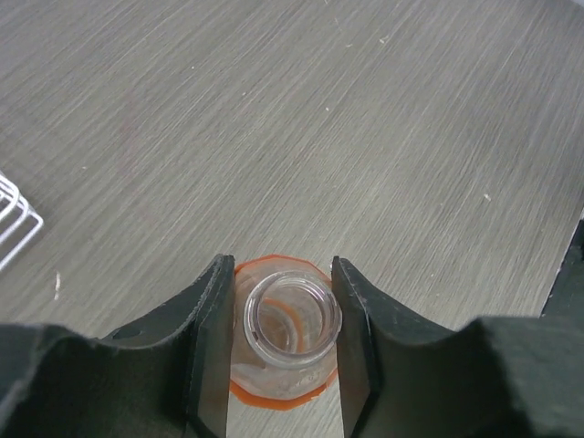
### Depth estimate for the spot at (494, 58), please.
Around 443 millimetres.

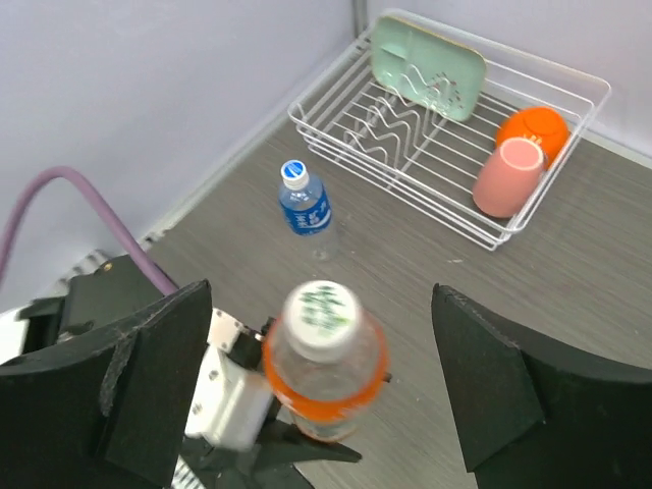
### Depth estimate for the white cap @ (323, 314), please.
Around 157 millimetres.

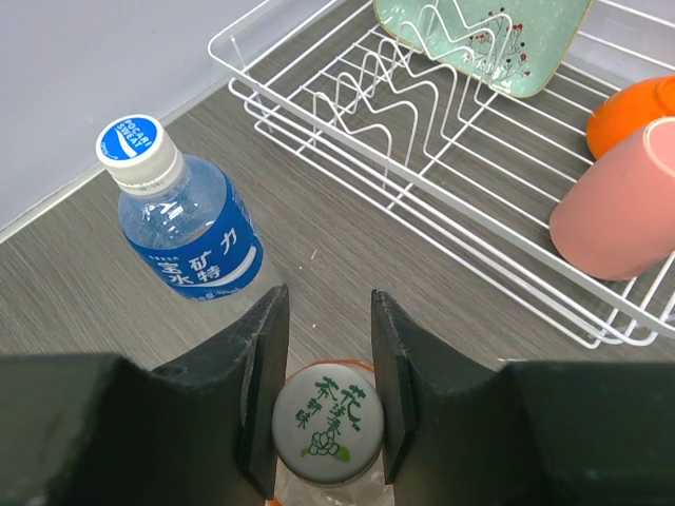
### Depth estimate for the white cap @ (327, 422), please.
Around 96 millimetres.

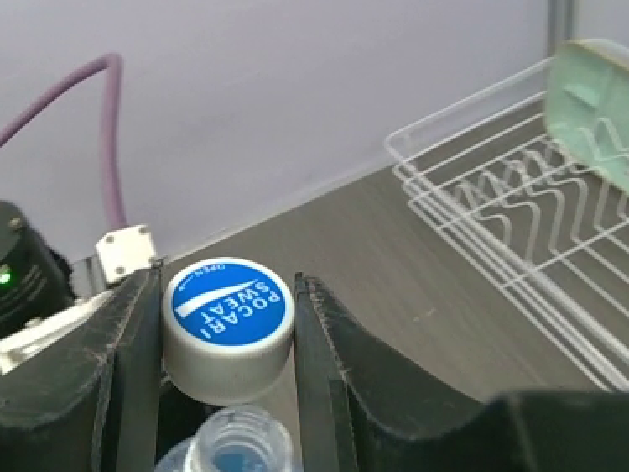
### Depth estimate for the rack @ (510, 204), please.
Around 795 millimetres.

